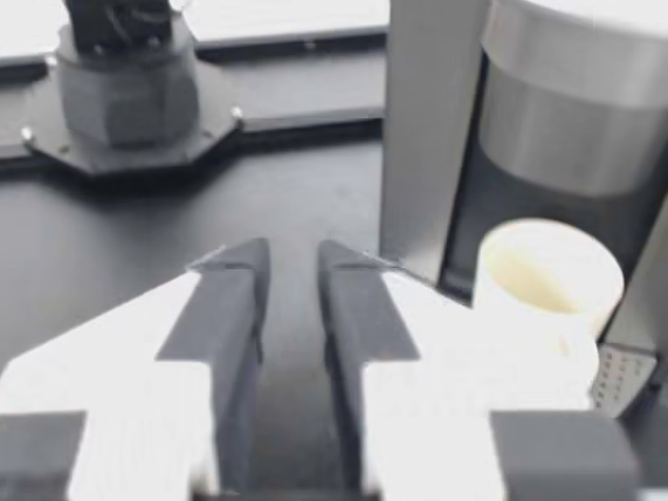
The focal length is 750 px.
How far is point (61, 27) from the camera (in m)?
0.644
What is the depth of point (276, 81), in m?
0.768
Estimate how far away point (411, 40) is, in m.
0.418
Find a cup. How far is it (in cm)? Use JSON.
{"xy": [549, 283], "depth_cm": 46.2}
